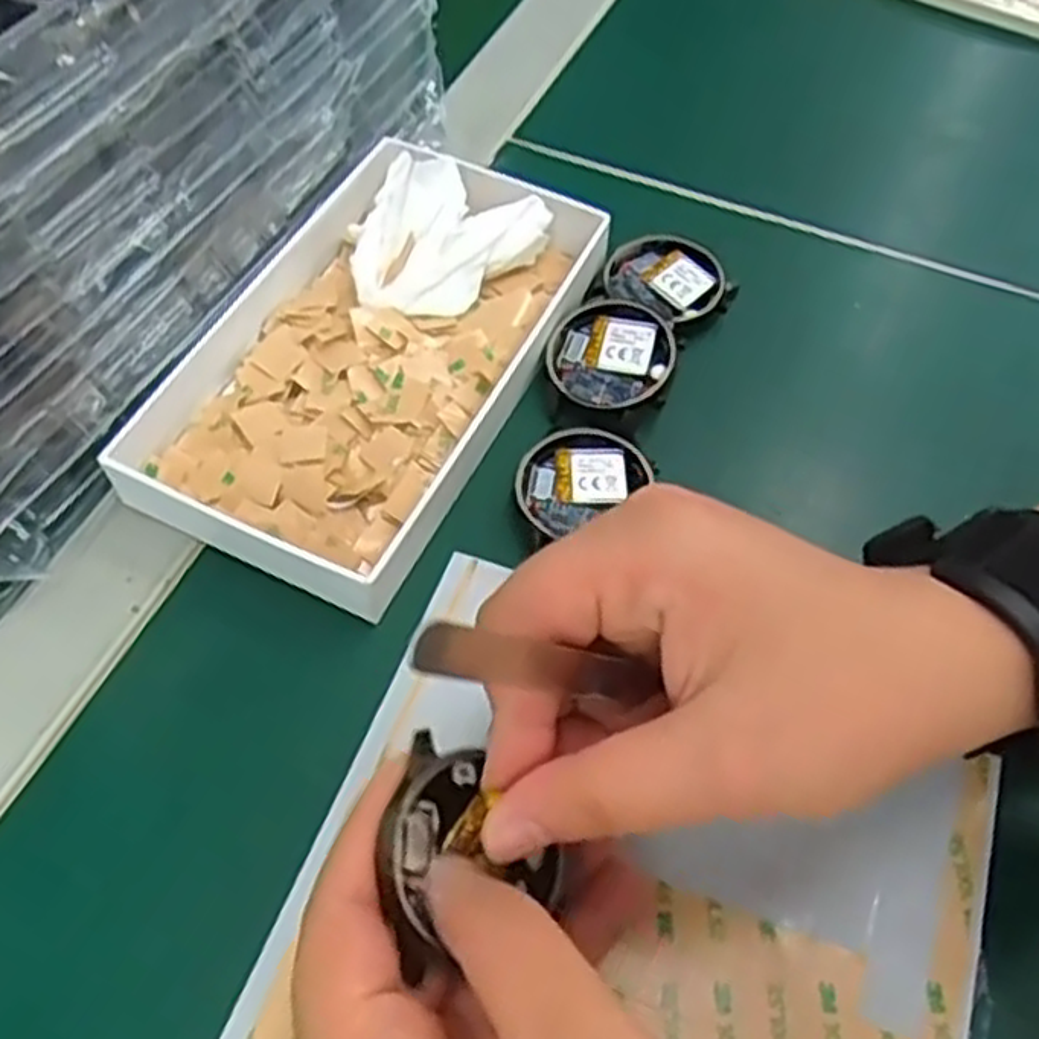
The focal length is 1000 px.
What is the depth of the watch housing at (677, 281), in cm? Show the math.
Opposite edges: (612, 253), (726, 305)
True size ≈ 4.8 cm
Apparent size = √((726 − 612)² + (305 − 253)²) = 125 px
Depth = focal length × true size ÷ apparent size = 1000 × 4.8 ÷ 125 = 38.4 cm
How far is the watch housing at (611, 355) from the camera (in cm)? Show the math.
Opposite edges: (544, 355), (677, 355)
True size ≈ 4.6 cm
Apparent size = 677 − 544 = 133 px
Depth = focal length × true size ÷ apparent size = 1000 × 4.6 ÷ 133 = 34.6 cm
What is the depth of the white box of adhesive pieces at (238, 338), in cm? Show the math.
Opposite edges: (474, 163), (224, 554)
True size ≈ 16.1 cm
Apparent size = √((474 − 224)² + (554 − 163)²) = 464 px
Depth = focal length × true size ÷ apparent size = 1000 × 16.1 ÷ 464 = 34.7 cm
